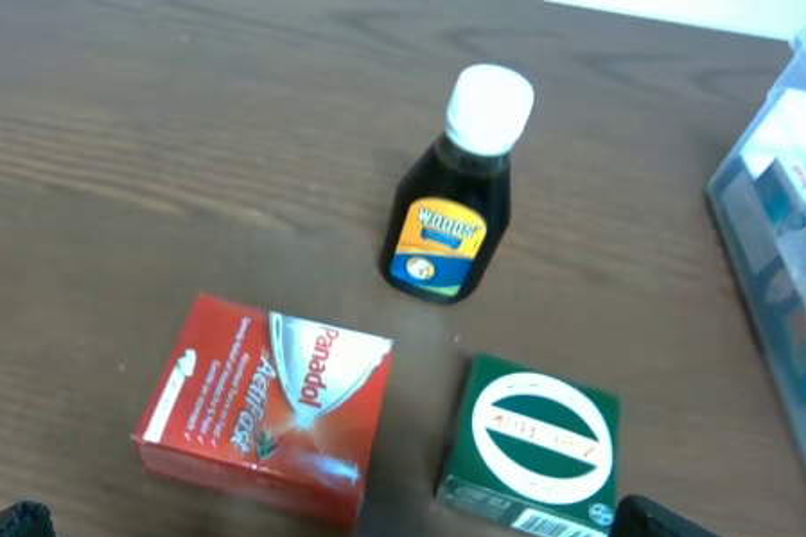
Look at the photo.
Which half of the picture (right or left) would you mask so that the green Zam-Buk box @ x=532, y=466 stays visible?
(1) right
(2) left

(2) left

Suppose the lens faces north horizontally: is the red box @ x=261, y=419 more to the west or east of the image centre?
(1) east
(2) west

(2) west

